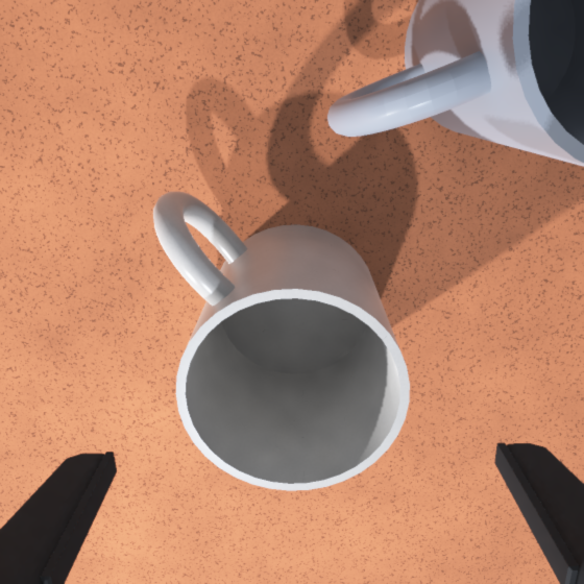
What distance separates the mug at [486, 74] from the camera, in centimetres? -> 11.9 centimetres.
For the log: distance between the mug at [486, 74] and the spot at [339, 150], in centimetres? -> 10.2 centimetres.
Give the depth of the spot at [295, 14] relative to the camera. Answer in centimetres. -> 19.9 centimetres.
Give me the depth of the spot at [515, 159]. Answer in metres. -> 0.218 metres.
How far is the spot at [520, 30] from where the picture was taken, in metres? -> 0.101 metres.
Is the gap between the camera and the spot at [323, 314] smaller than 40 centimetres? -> Yes.
